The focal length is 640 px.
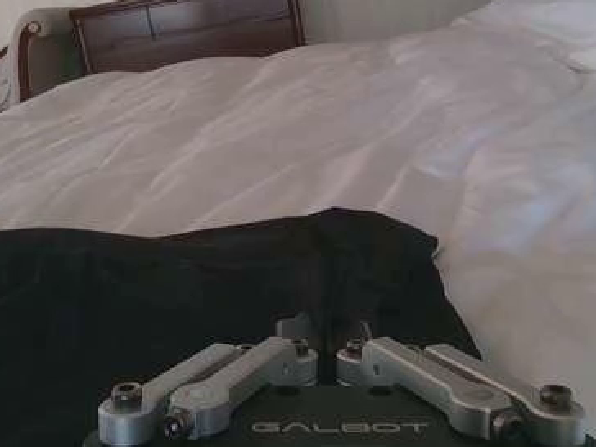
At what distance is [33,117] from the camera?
121.7 centimetres

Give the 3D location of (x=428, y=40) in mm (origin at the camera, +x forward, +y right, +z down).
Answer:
(1239, 255, -359)

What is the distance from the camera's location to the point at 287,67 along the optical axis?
129.9 centimetres

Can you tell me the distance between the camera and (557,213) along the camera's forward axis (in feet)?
1.38

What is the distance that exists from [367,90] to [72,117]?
1.913ft

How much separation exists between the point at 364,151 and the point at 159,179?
0.656 feet

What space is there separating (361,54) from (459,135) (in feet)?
2.55

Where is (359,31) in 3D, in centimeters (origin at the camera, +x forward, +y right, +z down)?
(360.9, 35.1, -109.5)

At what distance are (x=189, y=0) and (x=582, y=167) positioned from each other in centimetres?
296.3

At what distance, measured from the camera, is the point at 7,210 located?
581mm

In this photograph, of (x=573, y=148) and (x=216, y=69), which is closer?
(x=573, y=148)

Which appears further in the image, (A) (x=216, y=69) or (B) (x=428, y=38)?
(A) (x=216, y=69)

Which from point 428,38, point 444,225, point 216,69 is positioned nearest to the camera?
point 444,225

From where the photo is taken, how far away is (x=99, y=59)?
10.664 ft

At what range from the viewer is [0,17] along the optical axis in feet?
11.97

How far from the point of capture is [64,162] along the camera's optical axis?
73.9 centimetres

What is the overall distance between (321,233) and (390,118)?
0.35 metres

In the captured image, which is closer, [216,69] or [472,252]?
[472,252]

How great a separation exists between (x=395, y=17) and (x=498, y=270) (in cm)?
345.4

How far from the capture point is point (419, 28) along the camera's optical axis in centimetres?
357.5

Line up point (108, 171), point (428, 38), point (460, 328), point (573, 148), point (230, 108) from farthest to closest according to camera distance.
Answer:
point (428, 38) → point (230, 108) → point (108, 171) → point (573, 148) → point (460, 328)

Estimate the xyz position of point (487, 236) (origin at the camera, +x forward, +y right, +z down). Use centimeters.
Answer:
(41.2, 12.1, 0.8)

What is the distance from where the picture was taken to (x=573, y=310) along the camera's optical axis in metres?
0.32
